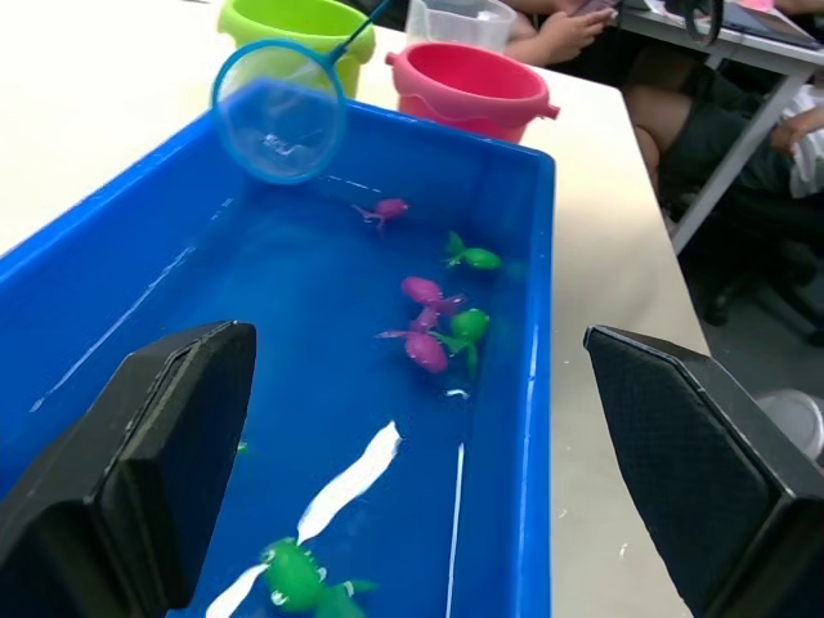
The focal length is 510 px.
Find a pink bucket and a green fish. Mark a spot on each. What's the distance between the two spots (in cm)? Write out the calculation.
Pink bucket: pixel (502, 103), depth ≈ 33.2 cm
Green fish: pixel (479, 258), depth ≈ 31.8 cm
Gap across the image ≈ 10.5 cm
Depth gap = 33.2 - 31.8 = 1.4 cm
Distance = sqrt(gap across the image^2 + depth gap^2) = sqrt(10.5^2 + 1.4^2) = 10.6 cm
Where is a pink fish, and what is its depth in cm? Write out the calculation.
Pixel: (425, 350)
Edges: (396, 330), (446, 365)
Size in pixels = sqrt((446 - 396)^2 + (365 - 330)^2) = 61 px
True size ≈ 3.1 cm
Depth = focal length * true size / size in pixels = 510 * 3.1 / 61 = 25.9 cm
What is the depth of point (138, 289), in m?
0.232
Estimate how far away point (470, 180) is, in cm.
32.3
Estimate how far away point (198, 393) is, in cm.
6.7
